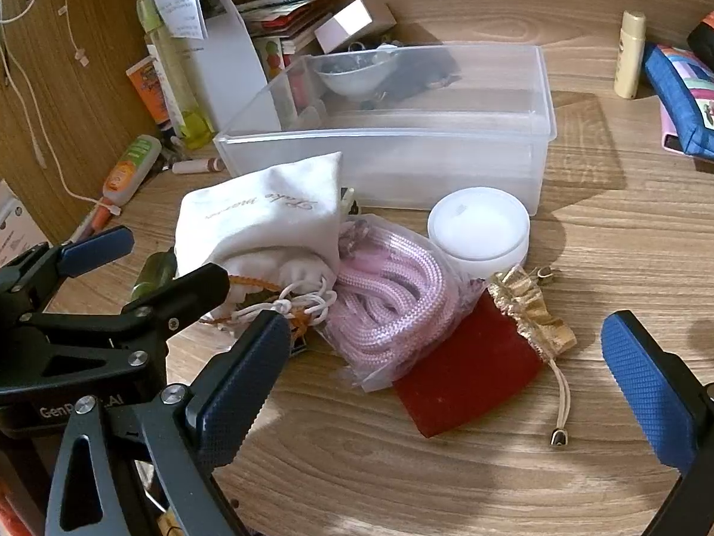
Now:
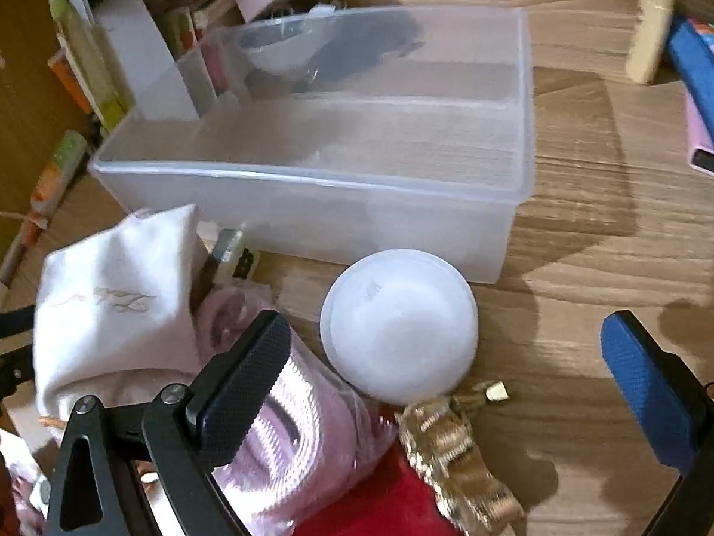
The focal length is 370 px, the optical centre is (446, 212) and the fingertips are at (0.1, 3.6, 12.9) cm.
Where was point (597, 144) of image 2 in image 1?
[595, 138]
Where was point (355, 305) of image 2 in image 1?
[450, 218]
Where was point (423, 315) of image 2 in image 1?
[494, 220]
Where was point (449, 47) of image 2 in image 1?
[483, 78]
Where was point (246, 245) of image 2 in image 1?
[355, 198]
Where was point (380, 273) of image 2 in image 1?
[462, 201]
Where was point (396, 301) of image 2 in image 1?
[475, 214]
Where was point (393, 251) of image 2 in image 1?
[469, 189]
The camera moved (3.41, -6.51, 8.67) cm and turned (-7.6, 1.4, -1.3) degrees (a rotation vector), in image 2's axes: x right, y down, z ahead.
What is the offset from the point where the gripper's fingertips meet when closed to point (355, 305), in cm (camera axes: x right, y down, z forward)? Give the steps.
Match in image 1: (450, 218)
Lens distortion: small
Without the rotation = (450, 218) rotated by (7.6, -1.4, 1.3) degrees = (441, 169)
Shift in y = 169 − 305 = -136 px
Pixels from centre = 169 − 212 = -43 px
Depth = (focal length × move down − pixels from centre × move ahead) ÷ shift = (370 × (-6.51) − (-43) × 8.67) ÷ (-136) = (-2408.7 − (-372.81)) ÷ (-136) = -2035.89 ÷ (-136) = 15.0 cm
Right of the camera ≈ -3.8 cm
Down from the camera ≈ 3.9 cm
From the fingertips = (right, down, depth) − fingertips = (-3.8, 3.9, 15.0) − (0.1, 3.6, 12.9) = (-3.9, 0.3, 2.1) cm
Between the fingers? no
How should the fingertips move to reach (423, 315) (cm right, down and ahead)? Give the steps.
Match in image 1: (494, 220)
Lens distortion: small
Without the rotation = (494, 220) rotated by (7.6, -1.4, 1.3) degrees = (485, 172)
Shift in y = 172 − 315 = -143 px
Pixels from centre = 172 − 212 = -40 px
Depth = (focal length × move down − pixels from centre × move ahead) ÷ shift = (370 × (-6.51) − (-40) × 8.67) ÷ (-143) = (-2408.7 − (-346.8)) ÷ (-143) = -2061.9 ÷ (-143) = 14.4 cm
Right of the camera = (x − centre x) × depth ÷ focal length = (423 − 446) × 14.4 ÷ 370 = -0.9 cm
Down from the camera = (y − centre y) × depth ÷ focal length = (315 − 212) × 14.4 ÷ 370 = 4.0 cm
From the fingertips = (right, down, depth) − fingertips = (-0.9, 4.0, 14.4) − (0.1, 3.6, 12.9) = (-1.0, 0.4, 1.5) cm
Between the fingers? maybe
